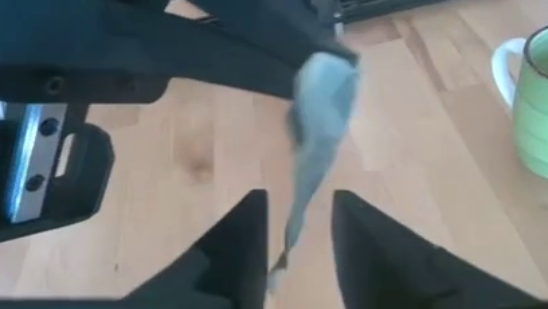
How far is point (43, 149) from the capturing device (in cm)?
14.3

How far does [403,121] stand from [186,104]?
0.252 metres

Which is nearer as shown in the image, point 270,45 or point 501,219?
point 270,45

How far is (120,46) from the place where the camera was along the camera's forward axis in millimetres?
101

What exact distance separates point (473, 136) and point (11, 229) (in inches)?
15.00

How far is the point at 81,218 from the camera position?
16.5 centimetres

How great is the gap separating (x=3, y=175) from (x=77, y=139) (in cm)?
2.9

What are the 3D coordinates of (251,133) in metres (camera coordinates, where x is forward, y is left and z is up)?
(0.466, 0.024, 0.023)

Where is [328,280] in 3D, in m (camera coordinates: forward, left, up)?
(0.338, -0.041, -0.096)

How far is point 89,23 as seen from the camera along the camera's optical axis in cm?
10.0

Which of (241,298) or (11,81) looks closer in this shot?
(241,298)

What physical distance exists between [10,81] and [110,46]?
0.030 metres

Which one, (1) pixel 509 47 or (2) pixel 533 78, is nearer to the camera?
(2) pixel 533 78

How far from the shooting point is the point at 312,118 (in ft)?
0.262

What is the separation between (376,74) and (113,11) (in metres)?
0.427

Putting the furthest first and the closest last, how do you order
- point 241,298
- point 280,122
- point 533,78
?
point 280,122, point 533,78, point 241,298

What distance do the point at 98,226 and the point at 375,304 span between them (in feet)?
1.278

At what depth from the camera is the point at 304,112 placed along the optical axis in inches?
3.15

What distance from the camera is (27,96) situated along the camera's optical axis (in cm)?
11.4

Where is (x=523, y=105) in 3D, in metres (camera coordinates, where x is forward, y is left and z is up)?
(0.329, -0.186, 0.037)

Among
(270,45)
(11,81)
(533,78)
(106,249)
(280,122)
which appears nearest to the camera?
(270,45)

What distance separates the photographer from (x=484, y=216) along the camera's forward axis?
349 mm

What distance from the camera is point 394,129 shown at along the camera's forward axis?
0.431 m
